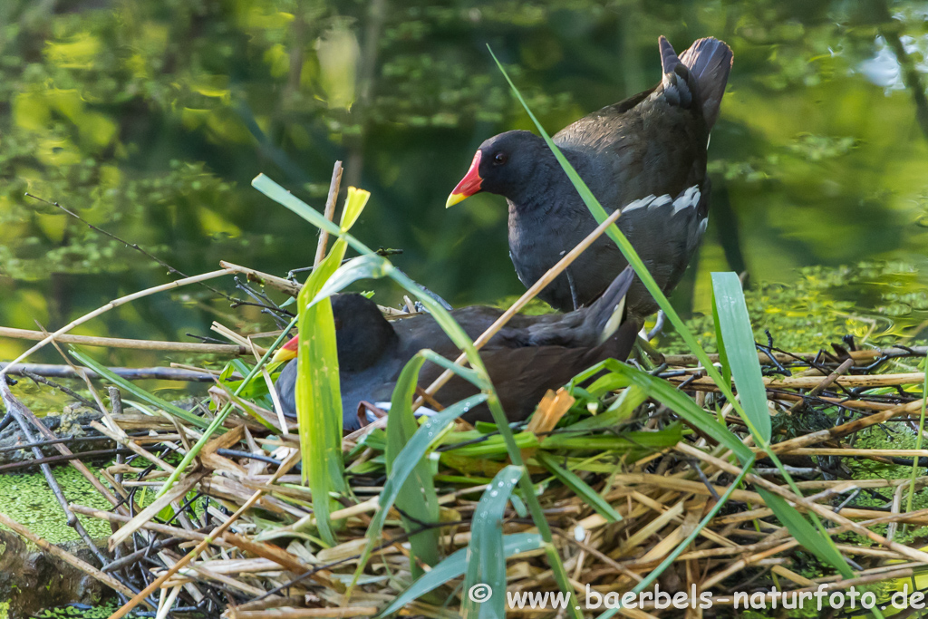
Measured from the camera, the closer of the brown stick at (329,211) and the long green leaf at (323,377) is the long green leaf.
In this image, the depth of the surface at (673,155) is roughly 152.2 centimetres.
The camera depth at the blurred green leaf at (420,475) is 84.5 centimetres.
The z-distance from the camera to the surface at (241,480) is 91.6 centimetres.
By my estimate, the surface at (350,336) is 112.7 centimetres from the camera.
